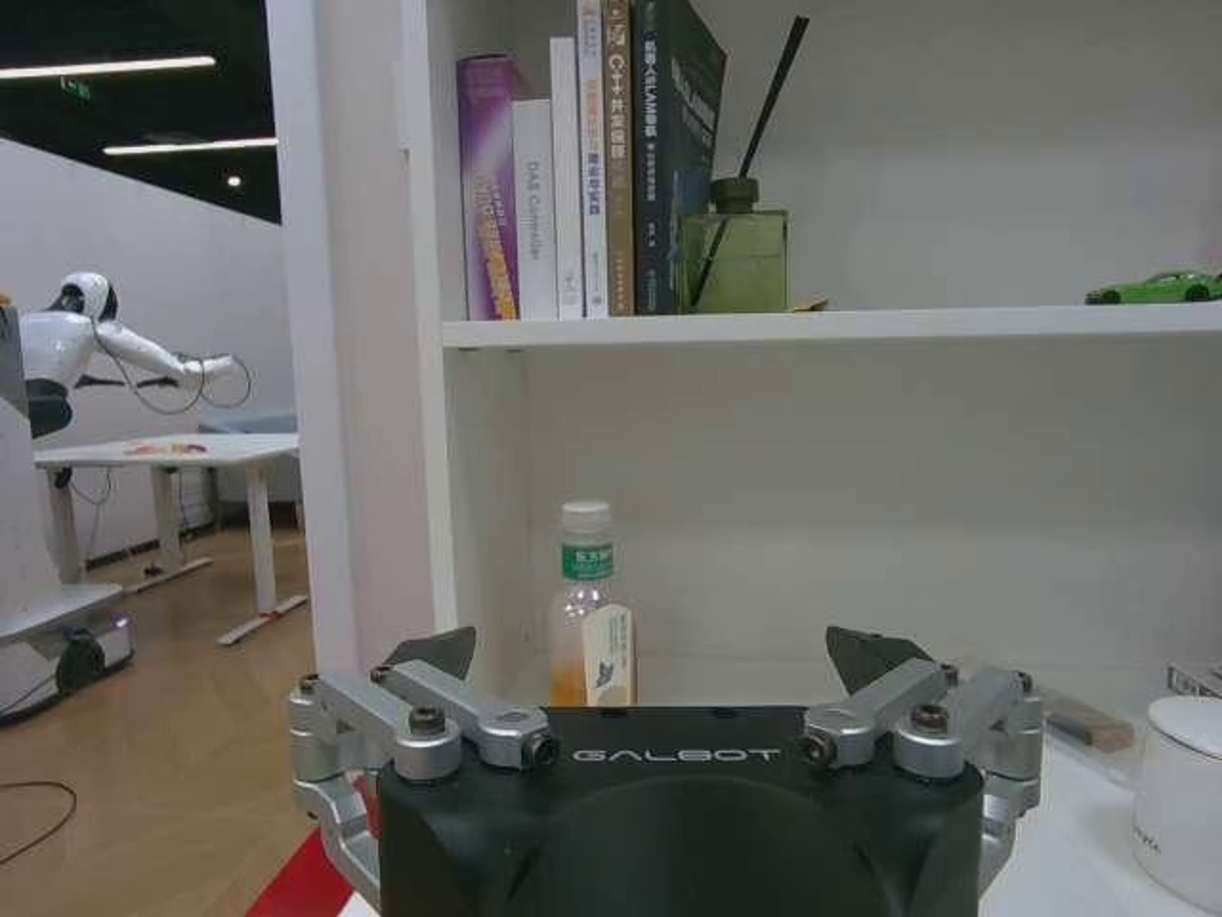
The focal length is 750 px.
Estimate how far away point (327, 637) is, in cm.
86.0
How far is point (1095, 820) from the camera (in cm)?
50.0
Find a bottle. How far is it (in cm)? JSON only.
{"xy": [587, 553], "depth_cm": 58.3}
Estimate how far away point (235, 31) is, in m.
5.376
